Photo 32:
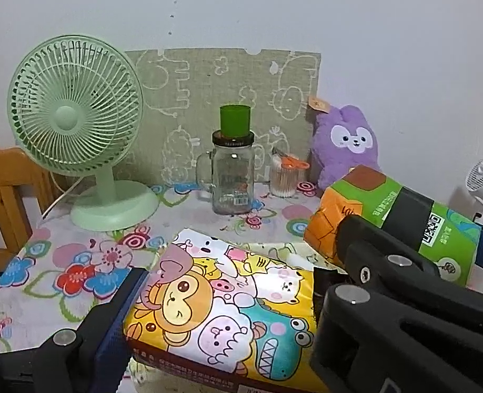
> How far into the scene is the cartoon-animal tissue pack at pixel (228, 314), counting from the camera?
around 0.093 m
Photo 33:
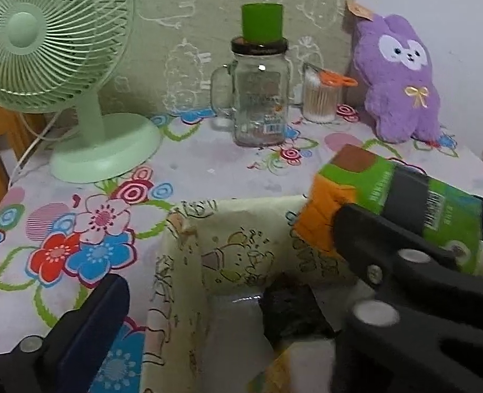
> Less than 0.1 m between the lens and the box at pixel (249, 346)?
nope
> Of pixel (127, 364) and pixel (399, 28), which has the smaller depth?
pixel (127, 364)
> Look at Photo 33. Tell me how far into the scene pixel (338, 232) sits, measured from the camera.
around 0.108 m
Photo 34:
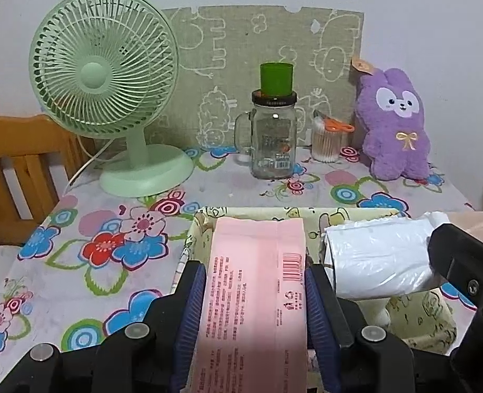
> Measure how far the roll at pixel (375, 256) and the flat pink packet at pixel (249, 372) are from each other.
around 0.061 m
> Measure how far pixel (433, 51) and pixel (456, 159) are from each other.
around 0.283 m
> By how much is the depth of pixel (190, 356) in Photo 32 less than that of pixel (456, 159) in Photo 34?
0.593 m
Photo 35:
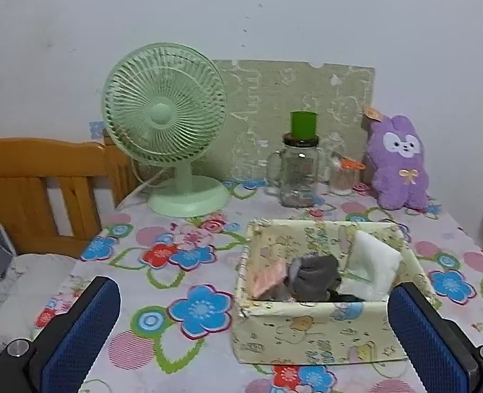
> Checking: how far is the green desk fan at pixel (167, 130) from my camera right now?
around 0.506 m
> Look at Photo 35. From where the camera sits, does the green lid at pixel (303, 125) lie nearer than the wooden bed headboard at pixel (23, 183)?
yep
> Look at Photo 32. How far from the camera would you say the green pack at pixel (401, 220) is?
around 0.121 m
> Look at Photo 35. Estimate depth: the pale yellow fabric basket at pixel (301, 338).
around 0.285 m
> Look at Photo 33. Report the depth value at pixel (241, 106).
around 0.402 m
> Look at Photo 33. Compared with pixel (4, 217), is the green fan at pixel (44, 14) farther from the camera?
nope
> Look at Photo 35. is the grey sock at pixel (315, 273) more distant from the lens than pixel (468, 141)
nope
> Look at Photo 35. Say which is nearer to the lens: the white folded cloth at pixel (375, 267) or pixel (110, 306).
pixel (110, 306)
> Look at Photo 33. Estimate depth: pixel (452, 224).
around 0.101 m
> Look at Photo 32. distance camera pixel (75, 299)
around 0.371 m
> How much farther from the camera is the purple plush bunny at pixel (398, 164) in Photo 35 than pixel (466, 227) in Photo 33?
0.523 m
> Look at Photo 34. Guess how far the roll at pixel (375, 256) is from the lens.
around 0.112 m
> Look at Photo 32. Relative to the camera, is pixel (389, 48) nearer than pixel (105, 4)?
nope
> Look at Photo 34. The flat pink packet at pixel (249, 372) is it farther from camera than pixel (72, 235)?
nope
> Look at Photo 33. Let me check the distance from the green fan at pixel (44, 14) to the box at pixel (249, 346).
around 0.327 m
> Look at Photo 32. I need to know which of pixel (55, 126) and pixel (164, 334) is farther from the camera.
pixel (55, 126)
